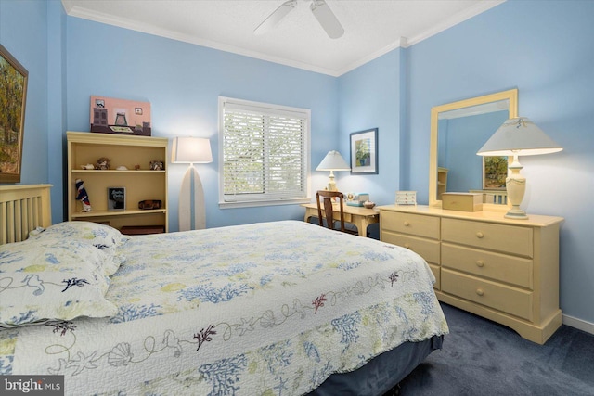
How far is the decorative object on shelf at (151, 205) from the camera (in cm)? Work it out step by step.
Edges: (137, 204), (162, 204)
True size ~ 25.2 cm
Size in pixels = 162 - 137 = 25 px
Focal length ~ 290 px
Depth = focal length * true size / size in pixels = 290 * 25.2 / 25 = 292.3 cm
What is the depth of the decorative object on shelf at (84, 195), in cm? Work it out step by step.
Edges: (76, 179), (87, 212)
True size ~ 32.0 cm
Size in pixels = sqrt((87 - 76)**2 + (212 - 179)**2) = 35 px
Depth = focal length * true size / size in pixels = 290 * 32.0 / 35 = 265.1 cm
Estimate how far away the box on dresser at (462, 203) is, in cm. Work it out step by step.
Edges: (441, 201), (482, 202)
True size ~ 37.2 cm
Size in pixels = sqrt((482 - 441)**2 + (202 - 201)**2) = 41 px
Depth = focal length * true size / size in pixels = 290 * 37.2 / 41 = 263.1 cm
